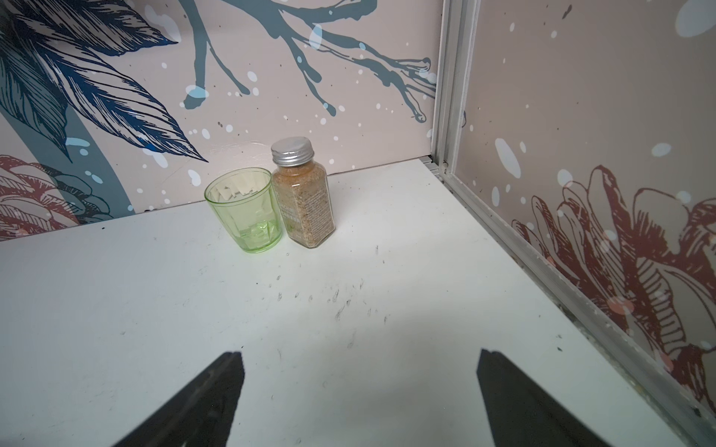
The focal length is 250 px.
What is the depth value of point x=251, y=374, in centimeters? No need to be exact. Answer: 21 centimeters
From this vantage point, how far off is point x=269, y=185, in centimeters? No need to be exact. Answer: 28 centimeters
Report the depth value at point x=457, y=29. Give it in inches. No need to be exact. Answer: 15 inches
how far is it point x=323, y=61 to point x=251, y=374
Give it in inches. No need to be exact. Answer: 17 inches
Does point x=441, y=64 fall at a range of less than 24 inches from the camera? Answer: Yes
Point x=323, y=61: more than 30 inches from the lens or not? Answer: No
